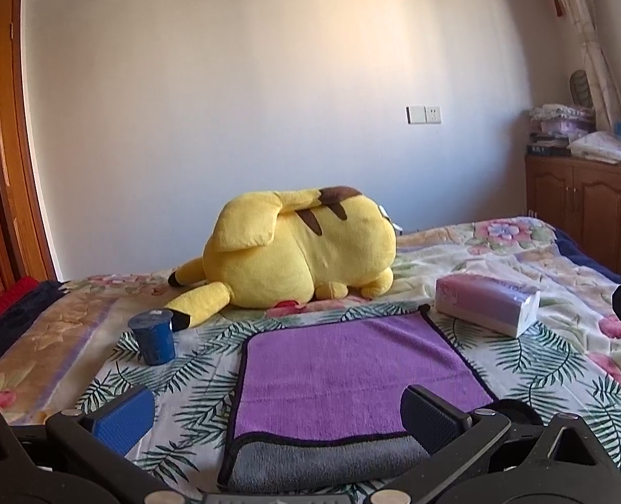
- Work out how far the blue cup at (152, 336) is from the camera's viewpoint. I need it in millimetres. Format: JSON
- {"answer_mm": 491}
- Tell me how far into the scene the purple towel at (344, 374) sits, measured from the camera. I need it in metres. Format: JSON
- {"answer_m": 0.443}
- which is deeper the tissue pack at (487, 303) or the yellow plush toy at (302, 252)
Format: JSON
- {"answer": "yellow plush toy"}
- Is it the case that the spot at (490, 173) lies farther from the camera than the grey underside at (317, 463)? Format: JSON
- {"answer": true}
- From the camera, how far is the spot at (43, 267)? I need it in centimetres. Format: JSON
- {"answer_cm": 155.6}
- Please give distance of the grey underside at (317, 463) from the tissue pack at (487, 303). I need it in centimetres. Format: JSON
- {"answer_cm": 35.9}
